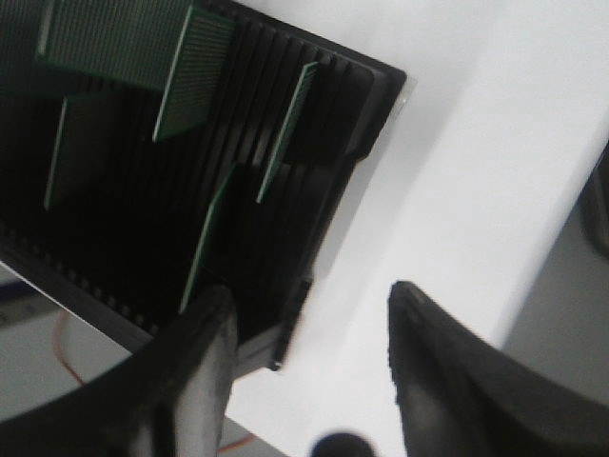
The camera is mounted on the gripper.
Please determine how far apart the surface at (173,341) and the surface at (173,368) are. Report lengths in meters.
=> Around 0.012 m
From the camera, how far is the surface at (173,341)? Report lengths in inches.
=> Around 3.5 in
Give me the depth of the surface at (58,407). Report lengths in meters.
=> Around 0.066 m
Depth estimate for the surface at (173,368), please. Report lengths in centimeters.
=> Around 7.9 cm
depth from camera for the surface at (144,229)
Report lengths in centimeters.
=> Around 31.5 cm
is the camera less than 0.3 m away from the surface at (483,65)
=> Yes
